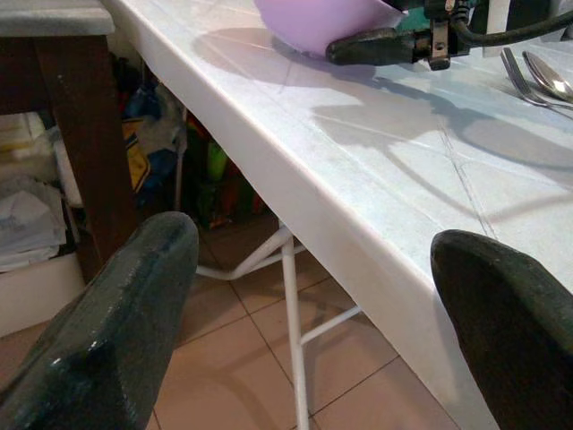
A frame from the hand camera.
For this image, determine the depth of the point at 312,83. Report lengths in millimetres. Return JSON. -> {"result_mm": 270}
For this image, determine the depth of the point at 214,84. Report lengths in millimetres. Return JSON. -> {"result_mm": 250}
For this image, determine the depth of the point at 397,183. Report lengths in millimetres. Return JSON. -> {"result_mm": 187}
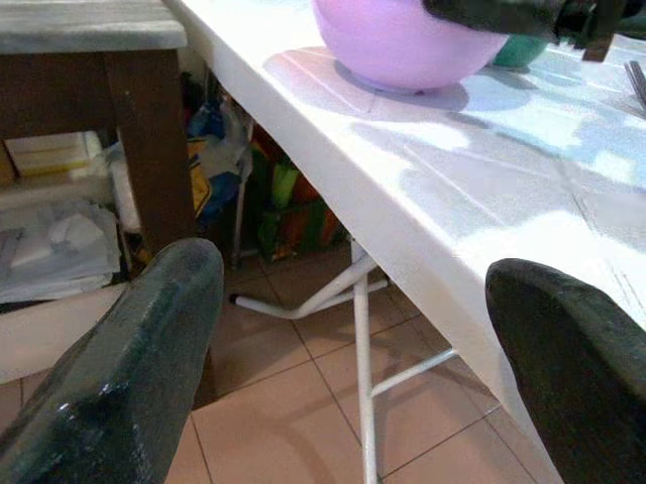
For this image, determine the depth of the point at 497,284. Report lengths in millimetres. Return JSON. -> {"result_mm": 95}
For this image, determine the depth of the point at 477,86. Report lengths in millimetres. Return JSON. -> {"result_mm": 316}
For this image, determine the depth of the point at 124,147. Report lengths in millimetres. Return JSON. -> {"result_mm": 393}
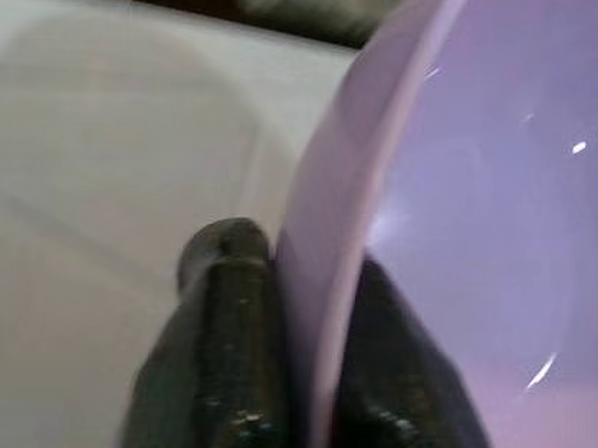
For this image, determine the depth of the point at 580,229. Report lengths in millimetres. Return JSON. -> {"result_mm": 155}
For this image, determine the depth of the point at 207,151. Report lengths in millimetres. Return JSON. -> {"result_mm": 174}
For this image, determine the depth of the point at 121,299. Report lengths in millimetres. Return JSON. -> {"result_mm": 127}
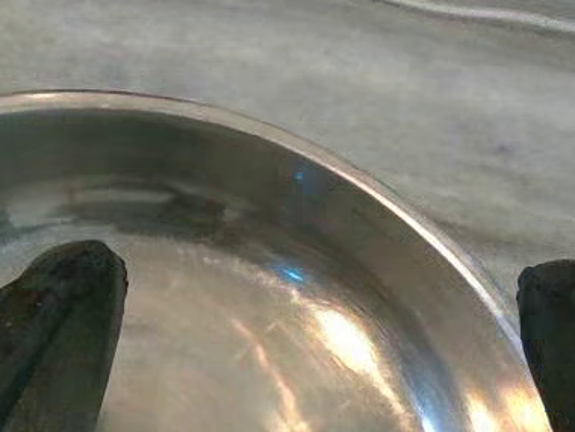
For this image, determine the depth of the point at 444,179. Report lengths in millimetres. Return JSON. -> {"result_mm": 198}
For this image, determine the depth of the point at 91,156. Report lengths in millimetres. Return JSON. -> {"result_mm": 132}
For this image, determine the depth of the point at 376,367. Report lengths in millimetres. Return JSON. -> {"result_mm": 135}
